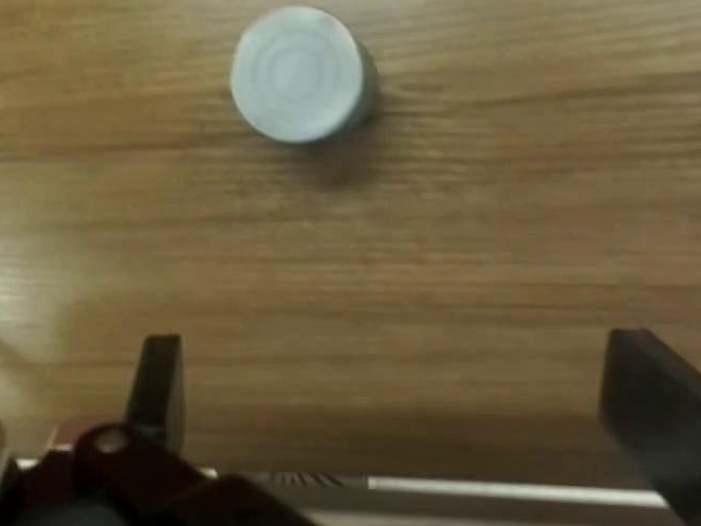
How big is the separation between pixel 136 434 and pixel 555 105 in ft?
0.776

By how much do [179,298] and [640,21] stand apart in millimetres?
211

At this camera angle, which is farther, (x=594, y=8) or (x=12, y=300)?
(x=12, y=300)

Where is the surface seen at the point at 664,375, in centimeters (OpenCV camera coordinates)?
(5.6, 2.0, 14.7)

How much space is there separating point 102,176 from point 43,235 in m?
0.041

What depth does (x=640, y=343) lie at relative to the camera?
157 millimetres

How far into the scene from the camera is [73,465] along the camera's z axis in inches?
4.22

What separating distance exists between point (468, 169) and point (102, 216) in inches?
6.23

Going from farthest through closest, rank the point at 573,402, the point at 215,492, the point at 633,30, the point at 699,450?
the point at 573,402
the point at 633,30
the point at 699,450
the point at 215,492

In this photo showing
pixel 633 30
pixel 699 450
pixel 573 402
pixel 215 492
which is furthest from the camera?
pixel 573 402

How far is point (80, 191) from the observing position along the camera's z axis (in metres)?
0.333

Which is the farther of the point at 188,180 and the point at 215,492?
the point at 188,180

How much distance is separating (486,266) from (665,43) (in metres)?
0.102

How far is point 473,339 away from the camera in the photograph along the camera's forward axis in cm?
32.6

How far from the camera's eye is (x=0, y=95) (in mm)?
329

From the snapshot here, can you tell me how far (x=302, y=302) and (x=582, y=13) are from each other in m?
0.154

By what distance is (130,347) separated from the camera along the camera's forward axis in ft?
1.131

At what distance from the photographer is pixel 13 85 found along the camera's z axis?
0.328 meters

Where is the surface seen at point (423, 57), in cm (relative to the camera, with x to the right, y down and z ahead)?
(2.7, -7.9, 30.8)

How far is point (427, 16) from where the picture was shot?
0.305m

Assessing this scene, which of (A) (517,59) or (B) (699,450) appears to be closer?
(B) (699,450)

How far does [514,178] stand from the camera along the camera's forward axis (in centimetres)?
31.2

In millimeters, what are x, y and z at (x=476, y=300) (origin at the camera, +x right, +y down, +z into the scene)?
(50, 15, 322)
